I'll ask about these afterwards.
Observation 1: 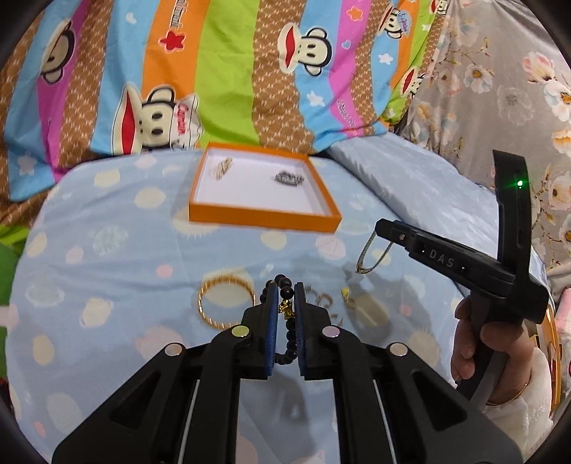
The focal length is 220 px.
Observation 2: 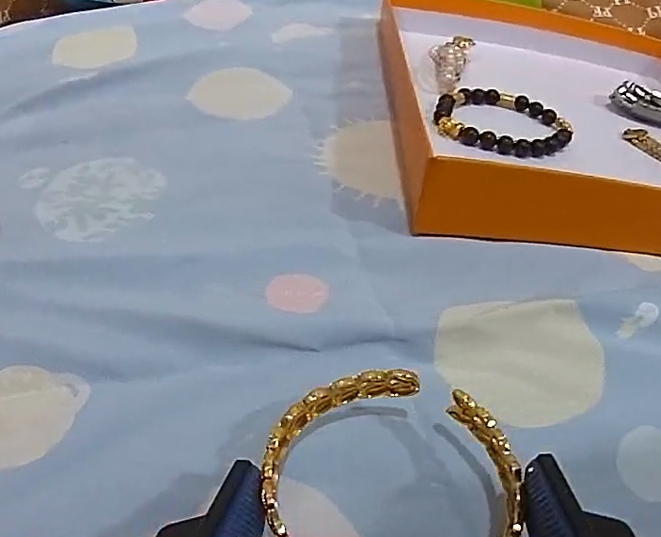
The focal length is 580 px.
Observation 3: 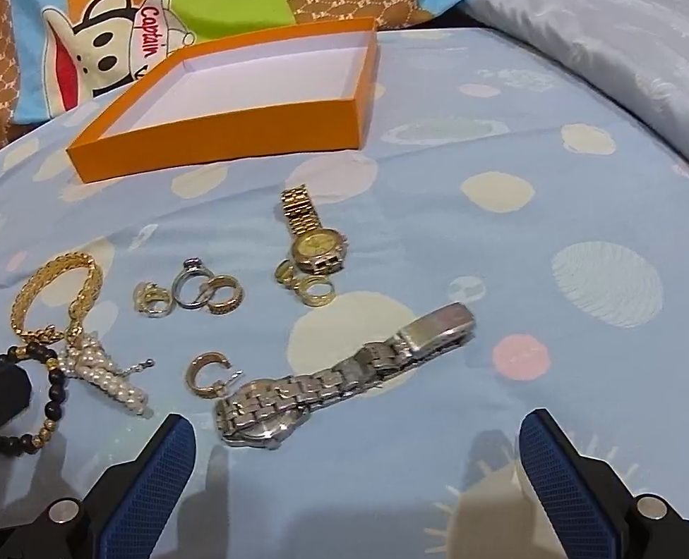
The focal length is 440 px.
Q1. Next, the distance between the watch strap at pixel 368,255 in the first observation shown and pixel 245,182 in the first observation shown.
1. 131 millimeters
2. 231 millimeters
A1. 2. 231 millimeters

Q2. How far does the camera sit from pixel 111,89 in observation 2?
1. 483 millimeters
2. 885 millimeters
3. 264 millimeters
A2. 3. 264 millimeters

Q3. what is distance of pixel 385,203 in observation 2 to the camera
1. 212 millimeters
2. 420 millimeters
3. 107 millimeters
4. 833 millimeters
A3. 1. 212 millimeters

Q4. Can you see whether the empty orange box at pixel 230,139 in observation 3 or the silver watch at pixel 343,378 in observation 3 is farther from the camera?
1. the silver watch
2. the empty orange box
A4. 2. the empty orange box

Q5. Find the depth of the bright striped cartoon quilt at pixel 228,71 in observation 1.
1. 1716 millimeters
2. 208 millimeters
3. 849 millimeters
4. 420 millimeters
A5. 4. 420 millimeters

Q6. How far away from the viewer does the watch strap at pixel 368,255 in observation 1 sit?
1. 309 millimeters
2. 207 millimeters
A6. 1. 309 millimeters

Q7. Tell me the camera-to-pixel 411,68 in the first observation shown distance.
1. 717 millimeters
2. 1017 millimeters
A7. 1. 717 millimeters

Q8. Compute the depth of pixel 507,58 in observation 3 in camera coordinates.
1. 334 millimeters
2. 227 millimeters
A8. 1. 334 millimeters

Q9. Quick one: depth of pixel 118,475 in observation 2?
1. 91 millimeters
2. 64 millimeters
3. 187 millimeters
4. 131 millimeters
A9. 4. 131 millimeters

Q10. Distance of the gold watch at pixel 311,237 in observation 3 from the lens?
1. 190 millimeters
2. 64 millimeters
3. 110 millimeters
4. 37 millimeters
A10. 1. 190 millimeters

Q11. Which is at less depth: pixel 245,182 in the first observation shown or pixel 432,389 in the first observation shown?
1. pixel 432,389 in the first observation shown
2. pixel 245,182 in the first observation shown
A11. 1. pixel 432,389 in the first observation shown

